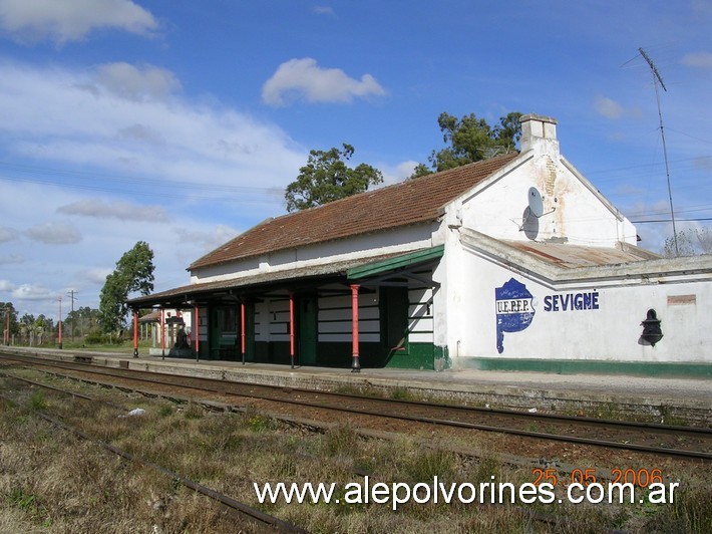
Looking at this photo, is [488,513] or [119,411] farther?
[119,411]

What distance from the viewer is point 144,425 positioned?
10977 mm

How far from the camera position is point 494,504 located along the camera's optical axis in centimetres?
564

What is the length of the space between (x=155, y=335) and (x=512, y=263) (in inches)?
1957

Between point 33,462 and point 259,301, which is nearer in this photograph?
point 33,462

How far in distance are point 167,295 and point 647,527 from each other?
1020 inches

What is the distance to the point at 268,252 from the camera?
27344 mm

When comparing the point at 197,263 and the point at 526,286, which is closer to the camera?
the point at 526,286

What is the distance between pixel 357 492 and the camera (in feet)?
20.4

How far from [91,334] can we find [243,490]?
242ft

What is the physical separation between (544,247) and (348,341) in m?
6.92

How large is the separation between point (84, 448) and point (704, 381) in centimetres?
1151

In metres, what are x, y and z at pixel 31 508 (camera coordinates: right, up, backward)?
(-2.86, -2.13, -5.99)

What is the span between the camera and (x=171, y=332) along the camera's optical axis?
4056 cm

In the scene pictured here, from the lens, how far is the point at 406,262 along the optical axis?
60.2 feet

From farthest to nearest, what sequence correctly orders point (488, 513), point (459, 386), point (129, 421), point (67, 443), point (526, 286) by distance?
point (526, 286), point (459, 386), point (129, 421), point (67, 443), point (488, 513)

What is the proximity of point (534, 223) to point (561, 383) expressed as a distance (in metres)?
8.46

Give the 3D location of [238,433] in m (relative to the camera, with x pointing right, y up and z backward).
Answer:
(-1.75, -2.46, -10.08)

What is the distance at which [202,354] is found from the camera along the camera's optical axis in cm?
3209

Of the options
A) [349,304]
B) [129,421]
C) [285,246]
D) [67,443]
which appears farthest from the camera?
[285,246]

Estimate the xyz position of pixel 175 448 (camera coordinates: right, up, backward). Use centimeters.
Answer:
(-226, -227, -853)

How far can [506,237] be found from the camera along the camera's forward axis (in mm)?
20859

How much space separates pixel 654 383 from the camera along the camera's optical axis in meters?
13.8
